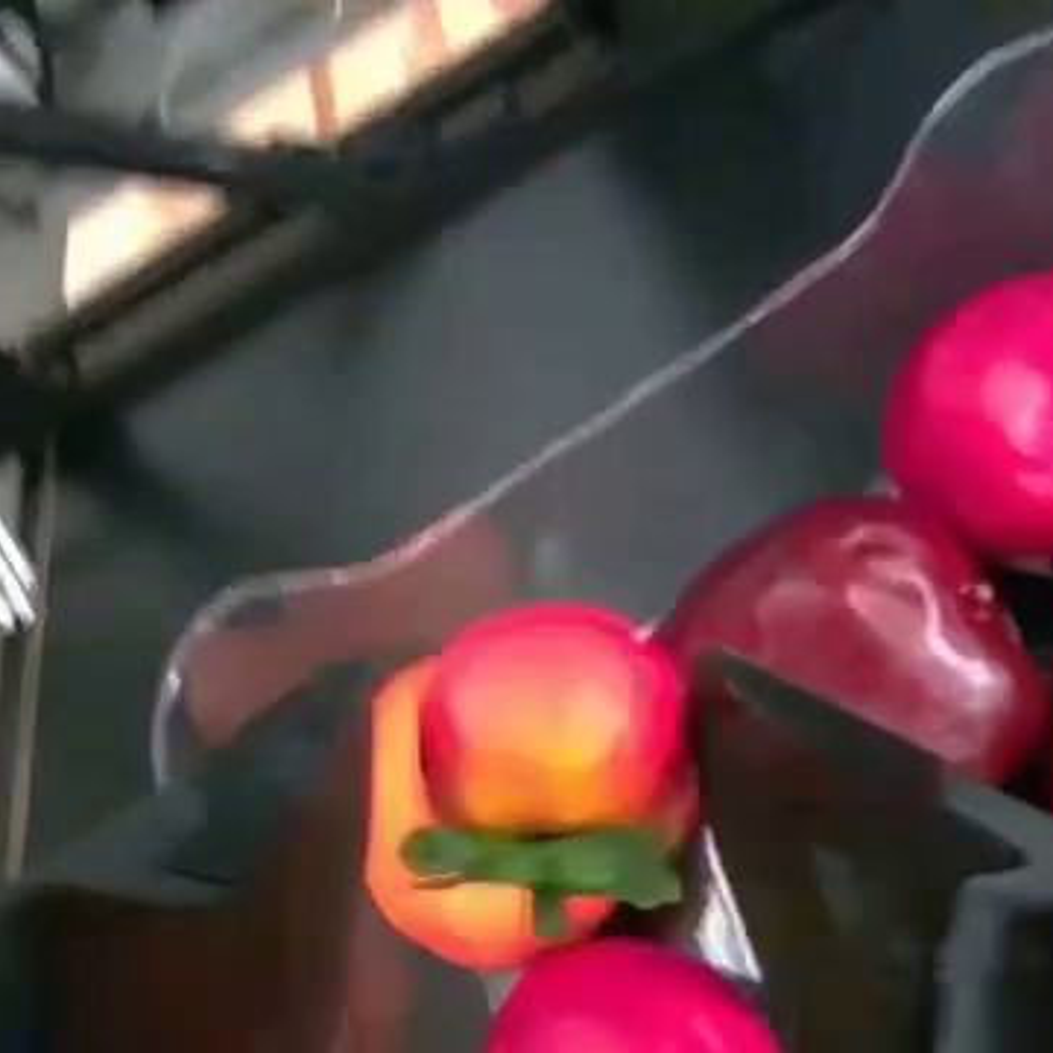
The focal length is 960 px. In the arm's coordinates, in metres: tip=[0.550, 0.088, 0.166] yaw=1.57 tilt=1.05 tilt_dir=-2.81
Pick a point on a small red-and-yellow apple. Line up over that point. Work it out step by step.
Small red-and-yellow apple: at (545, 735)
Going straight down, the gripper lands at: (556, 693)
Gap right in the picture ≈ 0.003 m
Gap up in the picture ≈ -0.009 m
Picture right, in the arm's axes = (cos(yaw), sin(yaw)) = (cos(1.57), sin(1.57)) = (0.001, 1.000)
Picture up, in the arm's axes = (-sin(yaw), cos(yaw)) = (-1.000, 0.001)
Move = gap right * picture right + gap up * picture up = 0.003 * (0.001, 1.000) + (-0.009) * (-1.000, 0.001) = (0.009, 0.003) m
New position = tip + move = (0.550, 0.088) + (0.009, 0.003) = (0.559, 0.091) m
Length of the move = sqrt(0.009^2 + 0.003^2) = 0.009 m
Lined up before the move (within 0.02 m)? 0.009 < 0.02, so yes
